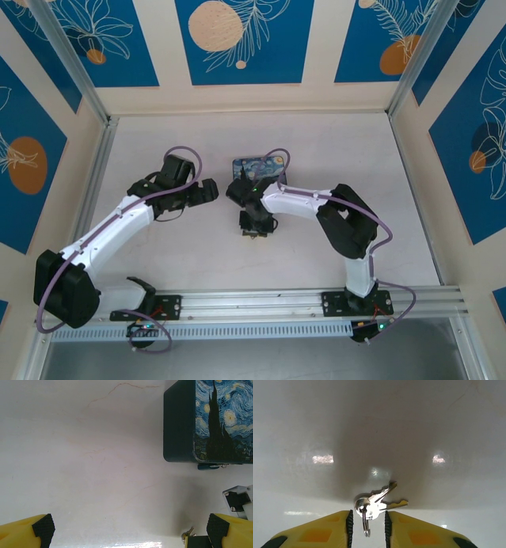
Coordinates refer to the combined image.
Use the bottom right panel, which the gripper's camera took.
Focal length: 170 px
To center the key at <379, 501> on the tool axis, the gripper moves 0.2 in right and 0.2 in up.
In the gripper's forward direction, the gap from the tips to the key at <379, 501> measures 0.3 in.
